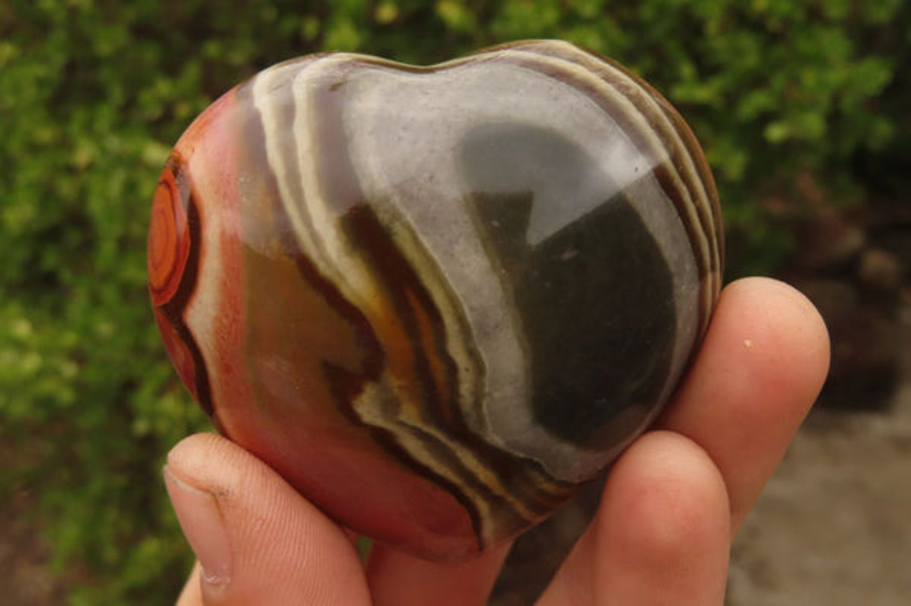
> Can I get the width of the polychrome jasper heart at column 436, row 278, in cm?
From the image, the width of the polychrome jasper heart at column 436, row 278 is estimated at 6.5 cm.
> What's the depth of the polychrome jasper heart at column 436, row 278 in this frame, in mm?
Relative to the camera, the polychrome jasper heart at column 436, row 278 sits at a depth of 155 mm.
